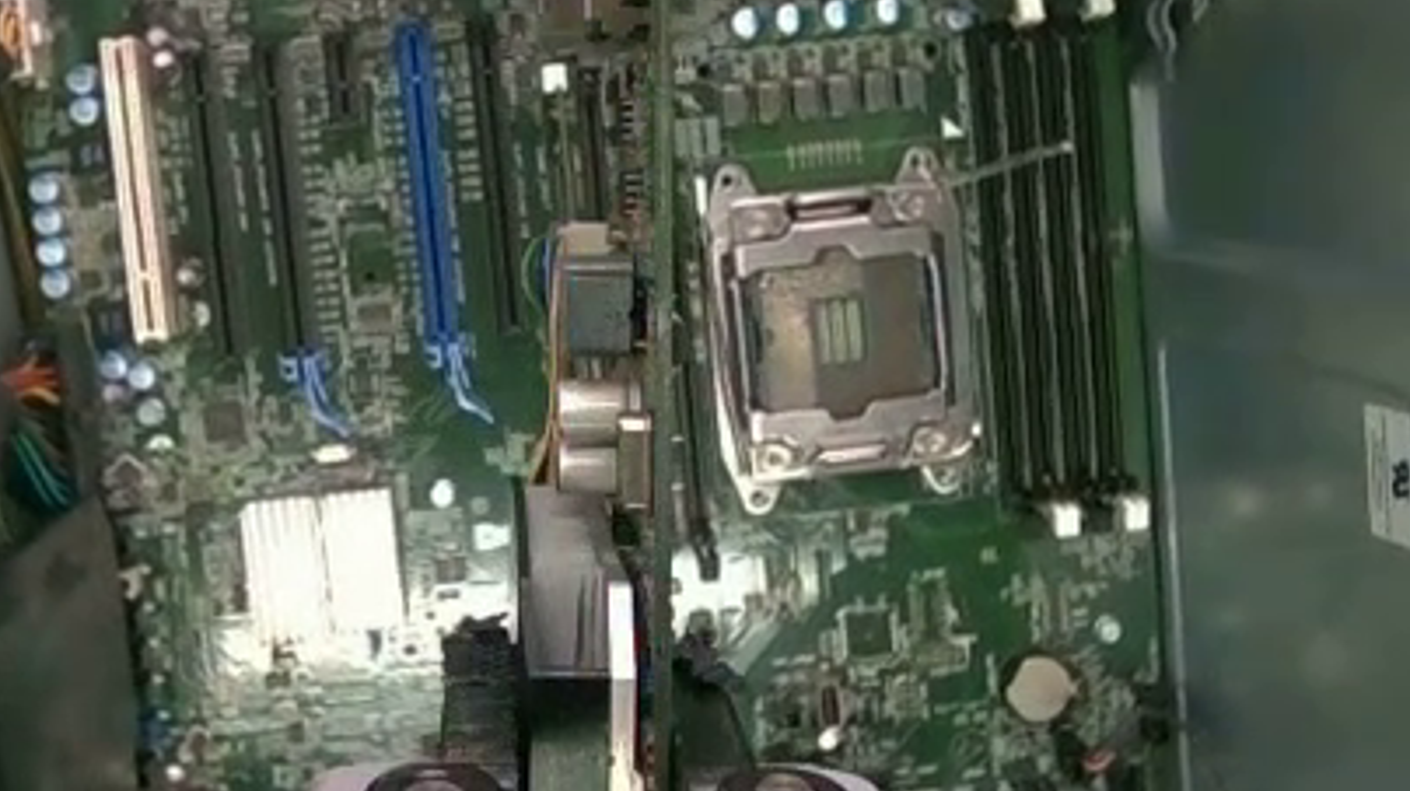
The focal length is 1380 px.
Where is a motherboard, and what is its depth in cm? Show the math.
Location: (323, 134)
Edge pixels: (79, 340), (1131, 247)
Size in pixels = √((1131 - 79)² + (340 - 247)²) = 1056 px
Real size ≈ 31.0 cm
Distance from the camera = focal length · real size / size in pixels = 1380 · 31.0 / 1056 = 40.5 cm
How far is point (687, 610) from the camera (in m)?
0.412
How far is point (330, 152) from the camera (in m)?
0.400
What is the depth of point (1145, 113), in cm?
39.8
